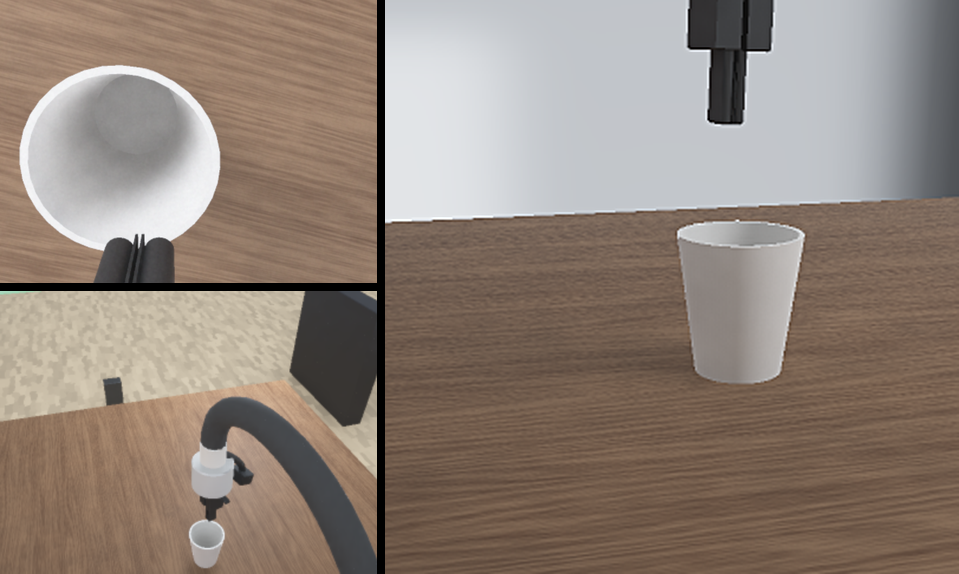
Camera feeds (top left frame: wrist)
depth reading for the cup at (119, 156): 9.5 in
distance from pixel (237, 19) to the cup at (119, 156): 4.1 in
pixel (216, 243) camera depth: 10.8 in
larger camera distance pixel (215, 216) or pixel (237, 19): pixel (215, 216)
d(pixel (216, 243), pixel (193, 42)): 5.2 in
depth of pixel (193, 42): 9.3 in
